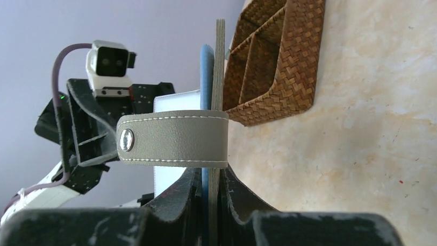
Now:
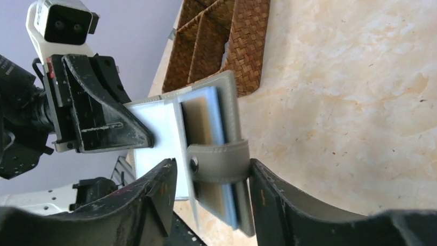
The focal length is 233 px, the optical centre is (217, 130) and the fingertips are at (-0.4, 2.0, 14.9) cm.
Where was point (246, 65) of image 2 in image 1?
[298, 83]
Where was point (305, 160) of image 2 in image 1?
[365, 187]
